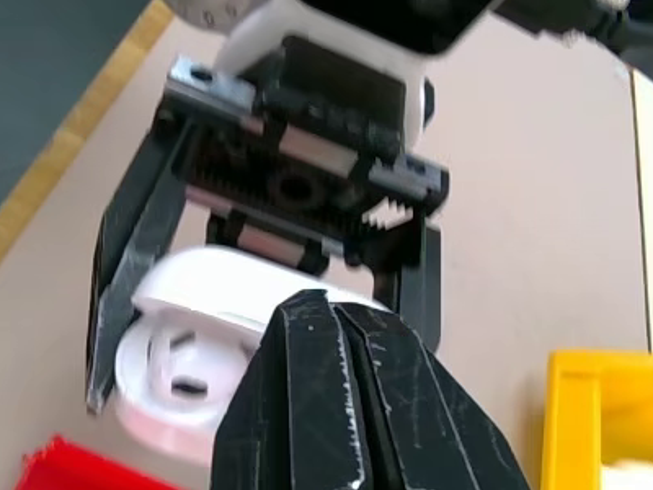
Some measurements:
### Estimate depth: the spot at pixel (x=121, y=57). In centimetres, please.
36.7 cm

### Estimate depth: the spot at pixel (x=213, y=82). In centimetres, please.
15.6 cm

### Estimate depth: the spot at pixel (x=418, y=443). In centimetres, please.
6.2 cm

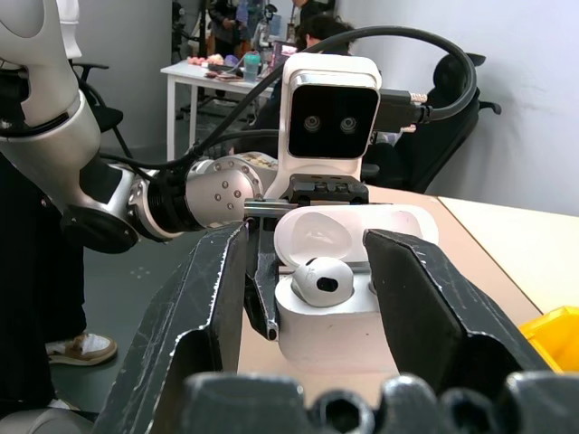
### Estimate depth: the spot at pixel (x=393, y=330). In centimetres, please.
8.4 cm

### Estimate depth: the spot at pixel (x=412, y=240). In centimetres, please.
8.3 cm

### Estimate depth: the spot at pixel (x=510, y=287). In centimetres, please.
50.0 cm

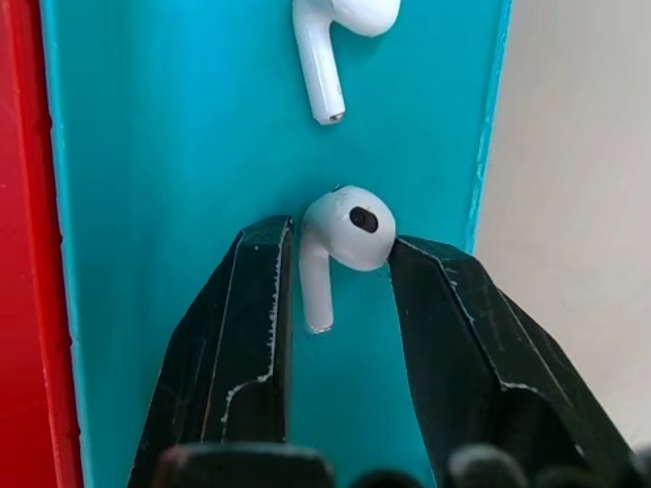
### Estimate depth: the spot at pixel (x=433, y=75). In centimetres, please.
10.5 cm

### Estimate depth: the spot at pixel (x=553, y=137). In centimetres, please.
11.8 cm

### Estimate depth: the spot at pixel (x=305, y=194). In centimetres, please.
10.2 cm

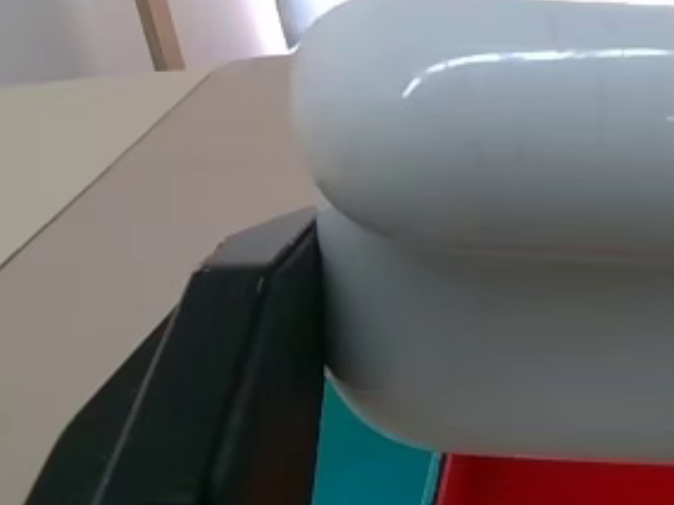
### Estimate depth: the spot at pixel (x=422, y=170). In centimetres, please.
7.5 cm

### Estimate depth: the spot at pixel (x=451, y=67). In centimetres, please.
7.4 cm

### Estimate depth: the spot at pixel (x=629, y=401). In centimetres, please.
9.0 cm

